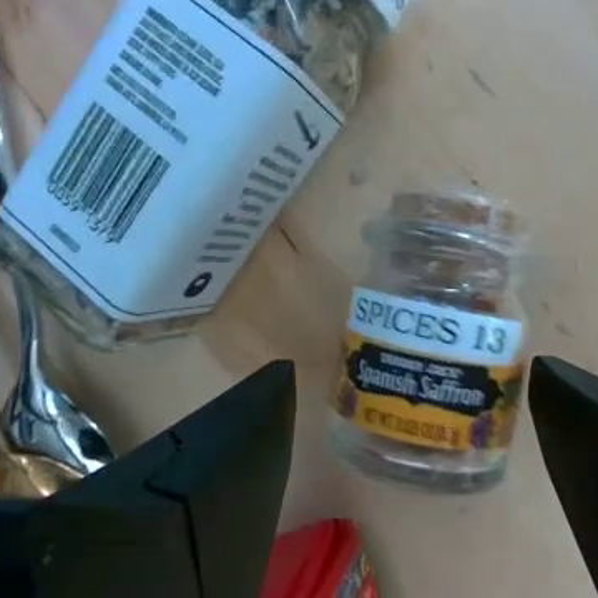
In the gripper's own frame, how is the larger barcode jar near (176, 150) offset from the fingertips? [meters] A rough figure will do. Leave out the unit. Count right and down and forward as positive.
(-0.05, -0.04, 0.02)
